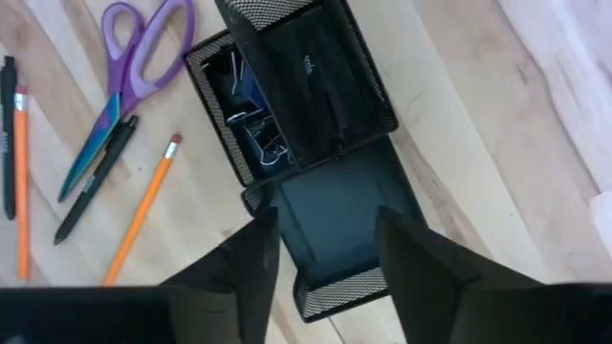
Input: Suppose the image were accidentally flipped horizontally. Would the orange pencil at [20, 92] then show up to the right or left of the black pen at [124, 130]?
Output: Right
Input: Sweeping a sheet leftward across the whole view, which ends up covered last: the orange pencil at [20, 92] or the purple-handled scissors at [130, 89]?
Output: The orange pencil
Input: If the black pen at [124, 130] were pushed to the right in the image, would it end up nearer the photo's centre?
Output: Yes
